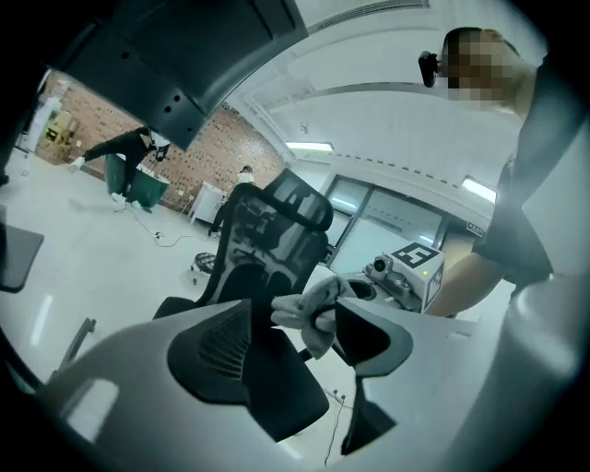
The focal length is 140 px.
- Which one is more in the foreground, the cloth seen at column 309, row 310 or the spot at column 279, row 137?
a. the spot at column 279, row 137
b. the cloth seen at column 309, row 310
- b
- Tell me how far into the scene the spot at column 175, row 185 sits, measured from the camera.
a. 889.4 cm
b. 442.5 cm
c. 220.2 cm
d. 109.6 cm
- c
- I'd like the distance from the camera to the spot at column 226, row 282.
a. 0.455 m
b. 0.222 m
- a
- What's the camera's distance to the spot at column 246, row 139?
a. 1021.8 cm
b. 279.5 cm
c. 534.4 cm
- b
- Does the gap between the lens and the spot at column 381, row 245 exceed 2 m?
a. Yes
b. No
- a
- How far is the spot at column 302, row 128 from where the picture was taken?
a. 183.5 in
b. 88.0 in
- b
